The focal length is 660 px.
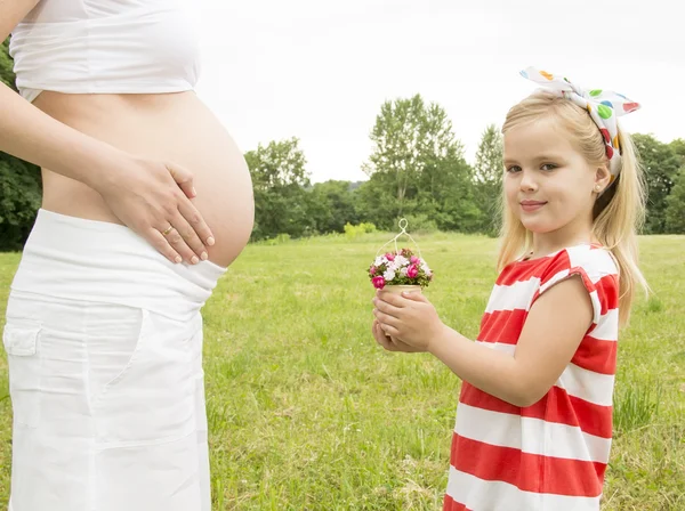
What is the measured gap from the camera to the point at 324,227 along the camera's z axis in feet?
172

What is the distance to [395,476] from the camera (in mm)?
2693

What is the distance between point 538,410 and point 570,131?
63 cm

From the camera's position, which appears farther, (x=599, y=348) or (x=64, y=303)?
(x=599, y=348)

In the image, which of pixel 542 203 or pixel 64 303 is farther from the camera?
pixel 542 203

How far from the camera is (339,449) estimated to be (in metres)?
2.91

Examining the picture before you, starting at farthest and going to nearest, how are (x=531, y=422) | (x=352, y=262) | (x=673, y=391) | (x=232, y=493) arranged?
(x=352, y=262) > (x=673, y=391) > (x=232, y=493) > (x=531, y=422)

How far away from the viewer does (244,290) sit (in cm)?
825

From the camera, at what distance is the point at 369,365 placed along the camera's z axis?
4.42 m

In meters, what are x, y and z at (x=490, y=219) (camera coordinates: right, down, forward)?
(11.90, -2.89, 53.22)

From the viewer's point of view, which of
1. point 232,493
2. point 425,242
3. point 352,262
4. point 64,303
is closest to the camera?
point 64,303

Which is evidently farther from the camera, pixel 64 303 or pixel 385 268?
pixel 385 268

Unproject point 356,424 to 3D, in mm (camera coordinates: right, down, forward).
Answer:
(71, 843, 3287)

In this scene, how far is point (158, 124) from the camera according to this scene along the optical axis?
1.37 m

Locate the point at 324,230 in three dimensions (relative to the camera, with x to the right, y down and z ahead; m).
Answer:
(-1.40, -1.94, 52.38)

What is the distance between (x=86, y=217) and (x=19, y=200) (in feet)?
83.3

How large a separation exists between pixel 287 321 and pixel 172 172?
4834mm

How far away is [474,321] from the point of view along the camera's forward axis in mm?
5891

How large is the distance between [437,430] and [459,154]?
51.7 meters

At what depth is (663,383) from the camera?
154 inches

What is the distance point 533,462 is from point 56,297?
101 centimetres

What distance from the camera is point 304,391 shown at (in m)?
3.88

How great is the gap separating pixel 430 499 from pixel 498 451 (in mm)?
1149
